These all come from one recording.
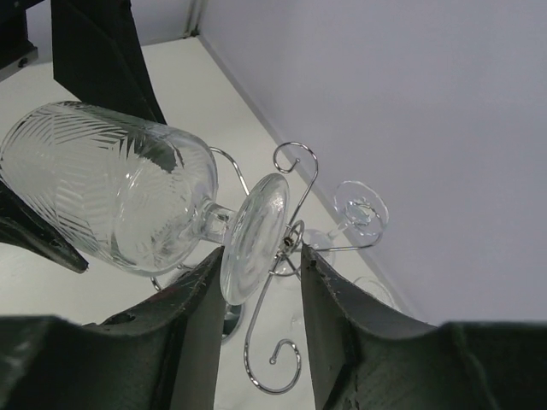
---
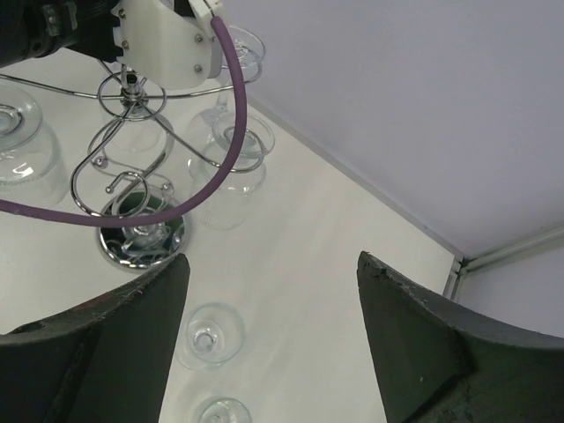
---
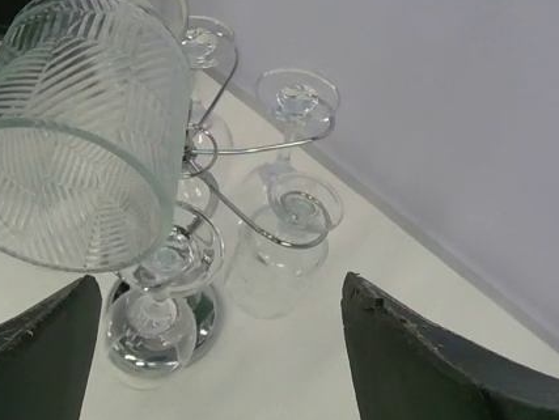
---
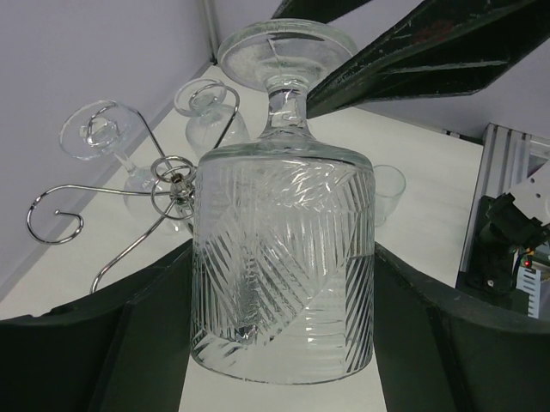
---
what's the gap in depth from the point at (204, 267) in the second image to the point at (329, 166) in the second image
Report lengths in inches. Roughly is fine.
7

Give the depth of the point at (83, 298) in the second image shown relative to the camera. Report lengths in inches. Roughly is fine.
20

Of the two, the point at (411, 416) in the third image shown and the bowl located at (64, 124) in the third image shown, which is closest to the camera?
point at (411, 416) in the third image shown

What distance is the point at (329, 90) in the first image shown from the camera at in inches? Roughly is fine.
27

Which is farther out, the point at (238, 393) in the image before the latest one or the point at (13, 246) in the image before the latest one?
point at (238, 393) in the image before the latest one

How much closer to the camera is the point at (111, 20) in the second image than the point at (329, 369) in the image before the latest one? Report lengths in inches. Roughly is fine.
17

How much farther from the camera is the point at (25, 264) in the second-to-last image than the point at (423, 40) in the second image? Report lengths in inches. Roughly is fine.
4

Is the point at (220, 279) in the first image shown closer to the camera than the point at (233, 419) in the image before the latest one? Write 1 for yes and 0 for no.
1

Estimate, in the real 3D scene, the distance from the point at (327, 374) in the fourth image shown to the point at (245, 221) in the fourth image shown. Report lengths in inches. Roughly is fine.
2

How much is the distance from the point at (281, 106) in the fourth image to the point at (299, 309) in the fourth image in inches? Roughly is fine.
3

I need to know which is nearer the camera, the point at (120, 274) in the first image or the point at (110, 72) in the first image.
point at (110, 72) in the first image

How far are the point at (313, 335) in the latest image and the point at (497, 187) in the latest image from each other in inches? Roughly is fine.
28

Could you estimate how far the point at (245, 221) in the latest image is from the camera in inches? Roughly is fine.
4

